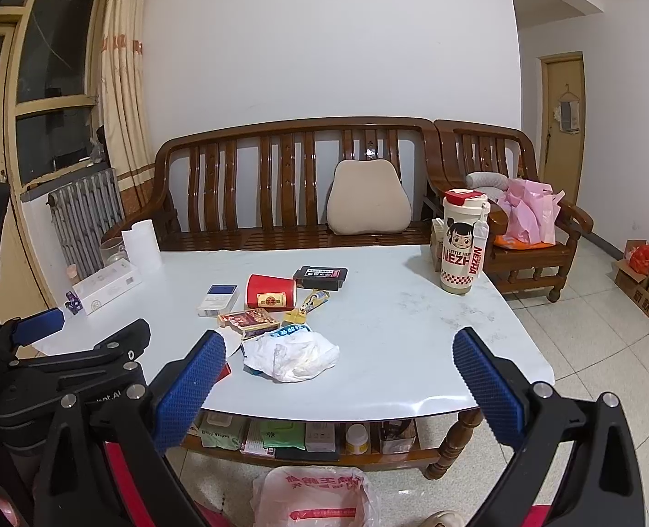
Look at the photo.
est. distance the surface at x=257, y=351 to the surface at x=391, y=331	216 millimetres
less depth (the surface at x=191, y=242 vs the surface at x=289, y=440)	the surface at x=289, y=440
tipped red paper cup (x, y)	x=270, y=290
crumpled white tissue (x, y)	x=291, y=355
